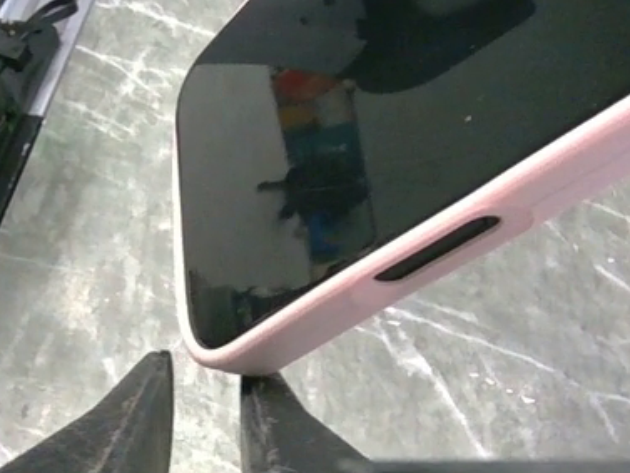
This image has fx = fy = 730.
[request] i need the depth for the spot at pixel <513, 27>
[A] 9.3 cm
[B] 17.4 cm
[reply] A
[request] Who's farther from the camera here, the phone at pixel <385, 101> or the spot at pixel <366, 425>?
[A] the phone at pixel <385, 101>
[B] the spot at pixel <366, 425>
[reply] B
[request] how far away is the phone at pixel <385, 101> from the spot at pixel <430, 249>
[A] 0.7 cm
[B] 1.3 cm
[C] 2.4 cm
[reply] C
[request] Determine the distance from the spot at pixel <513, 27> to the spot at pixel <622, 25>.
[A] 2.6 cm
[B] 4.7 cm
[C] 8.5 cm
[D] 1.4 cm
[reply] D
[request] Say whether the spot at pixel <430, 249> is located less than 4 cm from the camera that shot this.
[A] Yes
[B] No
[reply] B
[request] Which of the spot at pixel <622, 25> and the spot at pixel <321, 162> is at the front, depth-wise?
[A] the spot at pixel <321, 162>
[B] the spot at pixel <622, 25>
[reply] B
